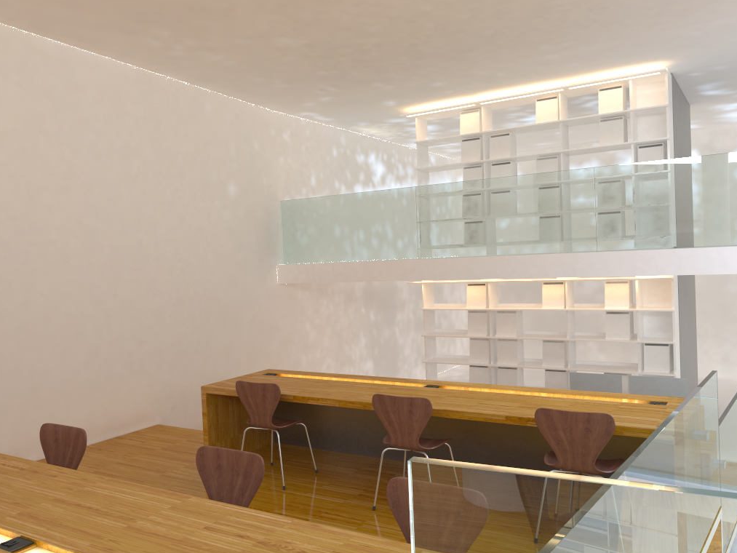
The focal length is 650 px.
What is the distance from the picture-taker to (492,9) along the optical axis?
16.5 ft

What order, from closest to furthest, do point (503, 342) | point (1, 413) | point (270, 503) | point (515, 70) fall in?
point (270, 503), point (1, 413), point (515, 70), point (503, 342)

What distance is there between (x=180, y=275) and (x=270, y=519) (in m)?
4.56

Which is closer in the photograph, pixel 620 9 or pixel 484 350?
pixel 620 9

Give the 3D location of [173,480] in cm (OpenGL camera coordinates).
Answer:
(-136, -142, -449)

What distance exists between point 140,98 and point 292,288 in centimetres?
287

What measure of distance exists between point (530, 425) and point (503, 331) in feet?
13.7

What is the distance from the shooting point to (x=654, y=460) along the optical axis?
2395 millimetres

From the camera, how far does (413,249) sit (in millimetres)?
6832

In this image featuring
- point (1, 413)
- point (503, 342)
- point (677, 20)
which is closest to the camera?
point (1, 413)

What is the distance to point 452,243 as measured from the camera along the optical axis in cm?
660

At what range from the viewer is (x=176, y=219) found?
6.39 metres

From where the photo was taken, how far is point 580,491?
3.10 ft

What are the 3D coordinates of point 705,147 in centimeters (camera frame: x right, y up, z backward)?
(521, 200, -998)

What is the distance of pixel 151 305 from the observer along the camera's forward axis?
20.1ft

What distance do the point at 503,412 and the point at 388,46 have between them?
3.61 metres

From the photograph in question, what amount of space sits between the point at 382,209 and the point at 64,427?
171 inches

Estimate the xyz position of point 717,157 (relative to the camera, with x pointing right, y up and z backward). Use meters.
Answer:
(2.88, 0.98, -5.32)

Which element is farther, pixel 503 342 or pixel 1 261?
pixel 503 342

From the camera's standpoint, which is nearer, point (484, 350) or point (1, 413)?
point (1, 413)

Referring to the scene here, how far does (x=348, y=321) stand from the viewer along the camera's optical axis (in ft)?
29.4

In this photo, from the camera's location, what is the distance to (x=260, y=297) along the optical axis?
7.43 meters

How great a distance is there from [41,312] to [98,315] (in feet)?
1.70
